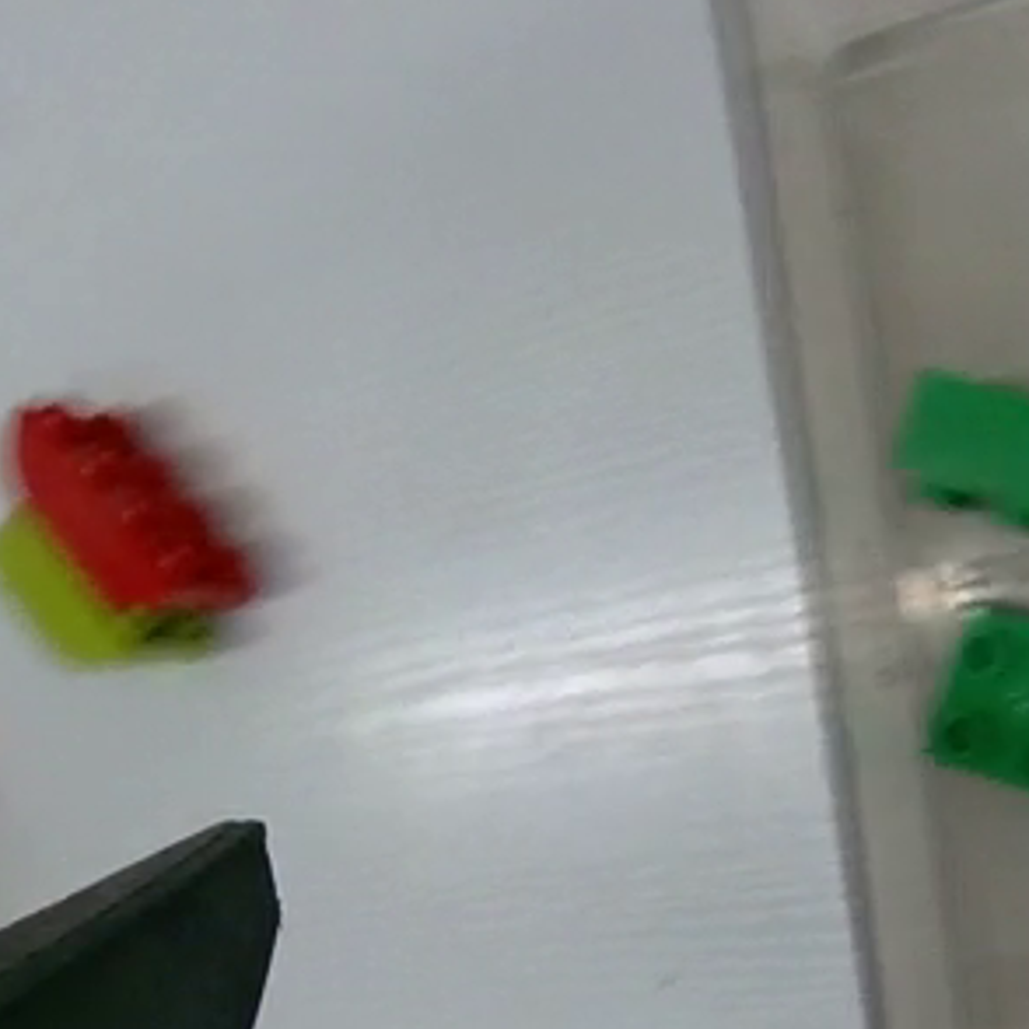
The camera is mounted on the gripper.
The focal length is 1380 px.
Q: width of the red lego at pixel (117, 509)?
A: roughly 3.2 cm
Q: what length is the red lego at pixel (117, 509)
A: That's around 6.3 cm.
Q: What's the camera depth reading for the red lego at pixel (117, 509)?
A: 31.5 cm from the camera.
